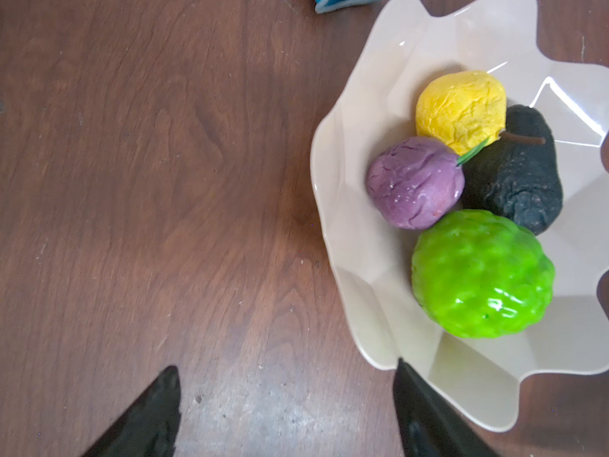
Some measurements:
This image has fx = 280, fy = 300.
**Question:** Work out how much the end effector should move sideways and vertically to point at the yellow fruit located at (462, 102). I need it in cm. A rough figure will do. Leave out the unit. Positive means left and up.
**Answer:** [-12, 7]

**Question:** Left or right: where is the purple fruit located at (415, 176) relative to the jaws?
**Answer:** right

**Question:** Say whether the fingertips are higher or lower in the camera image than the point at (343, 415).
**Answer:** higher

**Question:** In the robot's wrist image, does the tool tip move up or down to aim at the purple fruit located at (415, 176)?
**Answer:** up

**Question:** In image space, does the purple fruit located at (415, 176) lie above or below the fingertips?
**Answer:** above

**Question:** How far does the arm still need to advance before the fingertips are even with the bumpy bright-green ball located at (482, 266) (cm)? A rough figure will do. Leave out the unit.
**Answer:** 7

